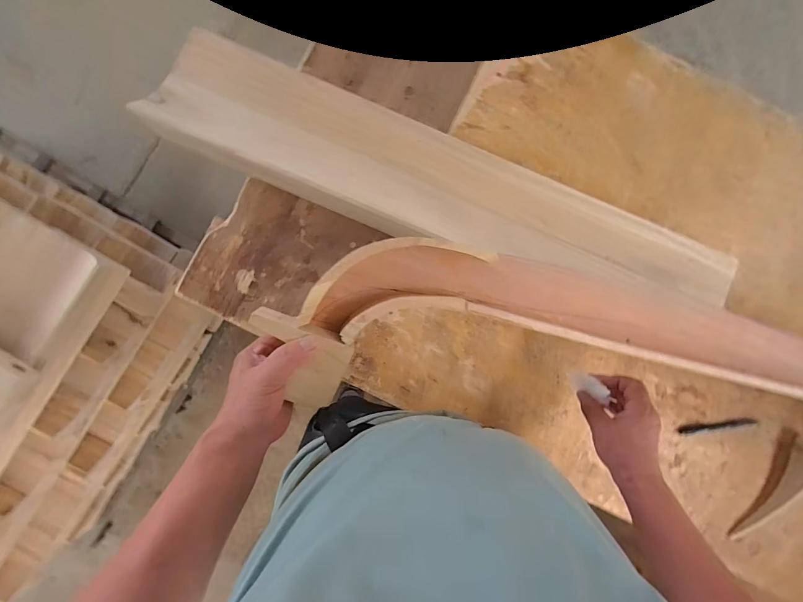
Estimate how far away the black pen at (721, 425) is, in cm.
60.2
